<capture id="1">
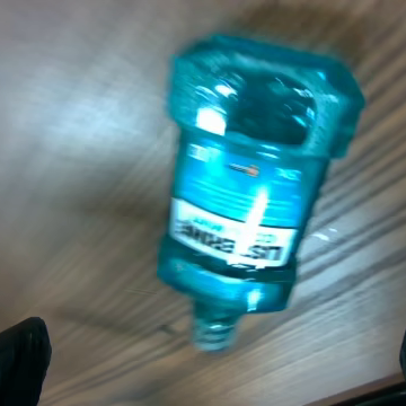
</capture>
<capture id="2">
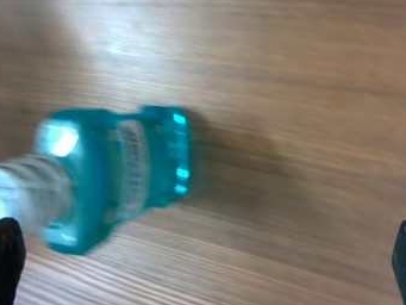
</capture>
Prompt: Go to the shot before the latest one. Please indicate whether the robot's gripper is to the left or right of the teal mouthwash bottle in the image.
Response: left

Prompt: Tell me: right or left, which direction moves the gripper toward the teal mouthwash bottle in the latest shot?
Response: left

